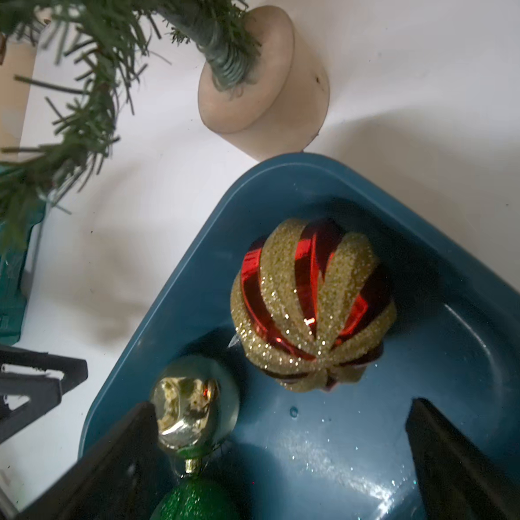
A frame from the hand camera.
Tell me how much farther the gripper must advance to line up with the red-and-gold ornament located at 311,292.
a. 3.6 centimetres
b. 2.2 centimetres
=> a
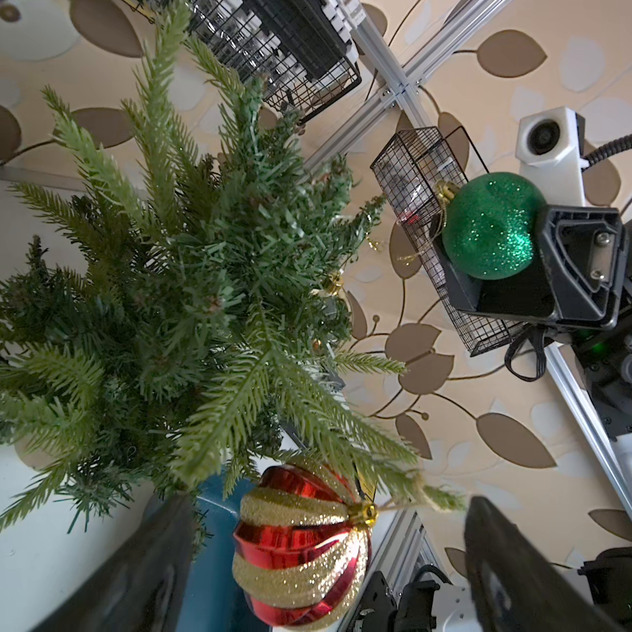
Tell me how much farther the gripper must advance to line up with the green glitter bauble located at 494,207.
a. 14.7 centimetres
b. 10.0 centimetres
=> a
